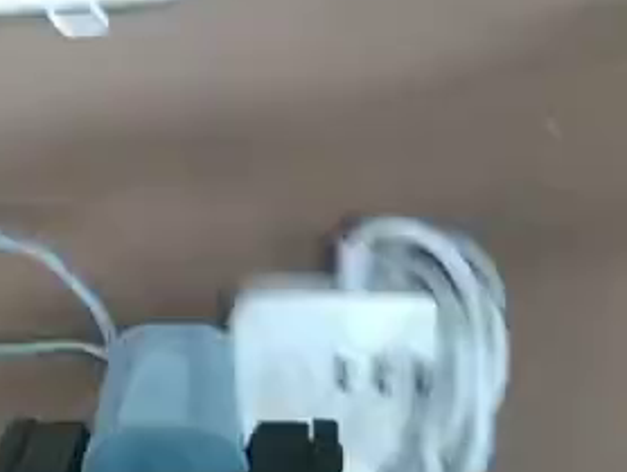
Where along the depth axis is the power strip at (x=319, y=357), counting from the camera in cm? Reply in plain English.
From where the picture was taken, the power strip at (x=319, y=357) is about 31.3 cm away.
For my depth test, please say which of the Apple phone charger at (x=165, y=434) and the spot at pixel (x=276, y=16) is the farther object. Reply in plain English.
Of the Apple phone charger at (x=165, y=434) and the spot at pixel (x=276, y=16), the one with the larger depth is the spot at pixel (x=276, y=16).
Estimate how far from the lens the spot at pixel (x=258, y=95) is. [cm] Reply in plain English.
The range from the camera to the spot at pixel (x=258, y=95) is 31.7 cm.
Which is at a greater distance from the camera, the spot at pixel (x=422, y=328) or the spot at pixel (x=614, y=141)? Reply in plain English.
Of the two, the spot at pixel (x=422, y=328) and the spot at pixel (x=614, y=141), the farther is the spot at pixel (x=614, y=141).
